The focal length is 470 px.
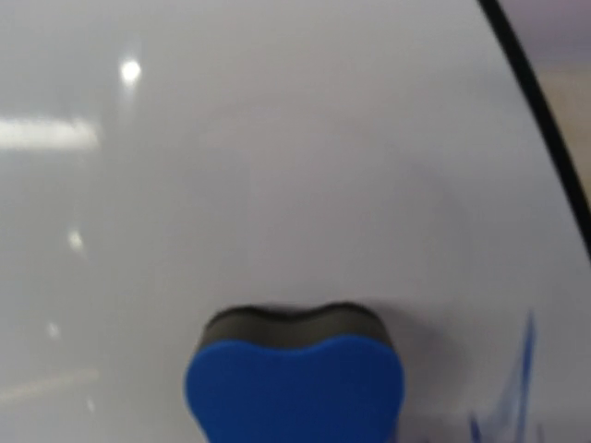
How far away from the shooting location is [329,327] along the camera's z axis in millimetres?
87

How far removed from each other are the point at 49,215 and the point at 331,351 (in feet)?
0.214

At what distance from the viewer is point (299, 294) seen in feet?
0.325

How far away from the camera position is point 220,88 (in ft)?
0.314

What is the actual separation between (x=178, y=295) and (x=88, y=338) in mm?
23

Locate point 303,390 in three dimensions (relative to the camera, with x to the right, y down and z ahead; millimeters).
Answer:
(2, 30, 80)

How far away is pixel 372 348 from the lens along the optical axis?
0.080m

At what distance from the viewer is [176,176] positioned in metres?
0.096

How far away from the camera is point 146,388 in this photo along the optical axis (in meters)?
0.099

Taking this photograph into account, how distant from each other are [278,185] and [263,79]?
2.2 cm

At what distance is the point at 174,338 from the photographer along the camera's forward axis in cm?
9.8

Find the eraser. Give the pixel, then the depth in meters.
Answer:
(295, 383), 0.080 meters

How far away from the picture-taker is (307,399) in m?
0.080

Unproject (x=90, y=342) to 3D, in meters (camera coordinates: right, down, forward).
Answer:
(-0.044, 0.026, 0.096)

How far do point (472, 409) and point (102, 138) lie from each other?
0.105 metres
